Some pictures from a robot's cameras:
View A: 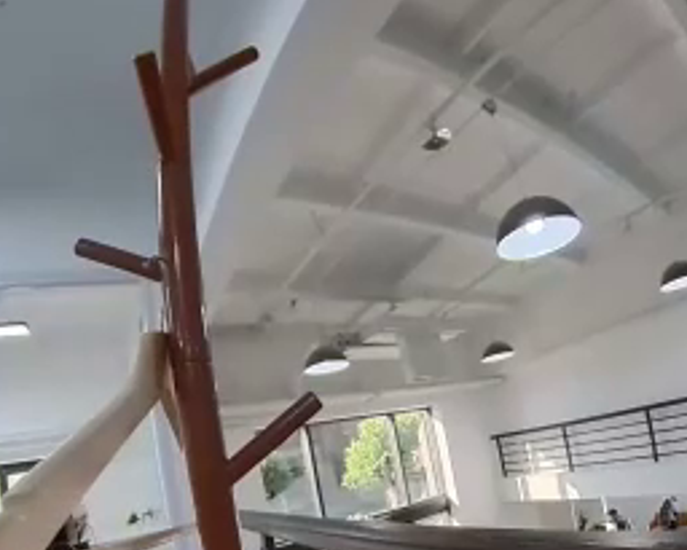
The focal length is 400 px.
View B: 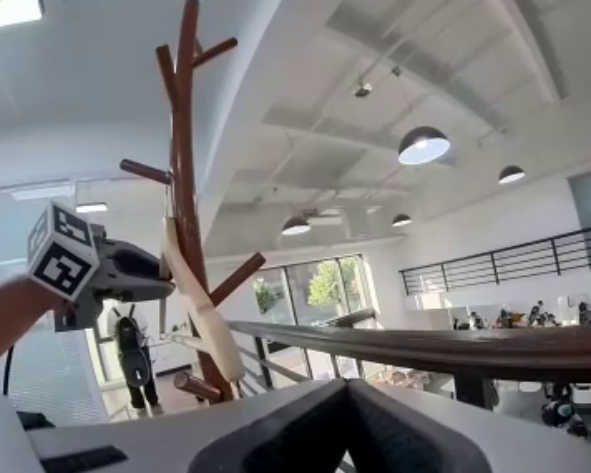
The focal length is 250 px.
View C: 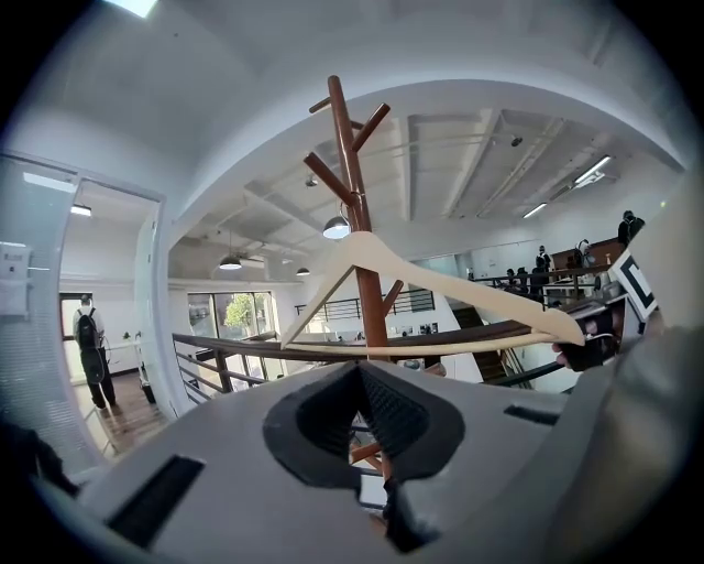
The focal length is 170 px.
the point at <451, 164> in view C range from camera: 3.13 metres
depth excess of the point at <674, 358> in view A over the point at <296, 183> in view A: 0.75 metres
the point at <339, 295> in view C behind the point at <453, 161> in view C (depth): 3.71 metres
